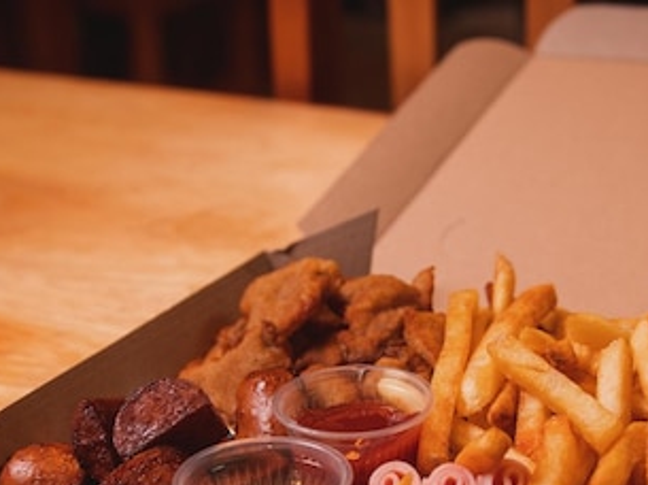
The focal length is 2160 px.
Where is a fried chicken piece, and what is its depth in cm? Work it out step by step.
Pixel: (264, 328)
Edge pixels: (207, 394), (326, 260)
Span in the image = √((326 − 207)² + (394 − 260)²) = 179 px
True span ≈ 7.7 cm
Distance from the camera = focal length × true span ÷ span in the image = 2160 × 7.7 ÷ 179 = 92.9 cm
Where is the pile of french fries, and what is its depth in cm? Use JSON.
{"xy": [604, 409], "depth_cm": 78.3}
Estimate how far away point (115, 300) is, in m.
1.072
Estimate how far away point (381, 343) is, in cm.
92.3
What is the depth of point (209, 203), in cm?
121.9
